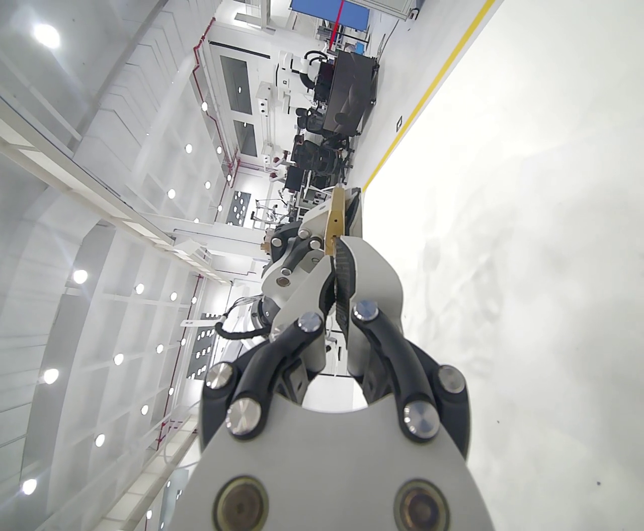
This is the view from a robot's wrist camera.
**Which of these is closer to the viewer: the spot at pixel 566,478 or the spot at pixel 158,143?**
spot at pixel 566,478

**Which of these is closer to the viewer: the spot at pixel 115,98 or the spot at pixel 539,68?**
spot at pixel 539,68

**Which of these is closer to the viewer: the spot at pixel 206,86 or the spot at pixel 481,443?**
spot at pixel 481,443

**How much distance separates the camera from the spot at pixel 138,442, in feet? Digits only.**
14.1

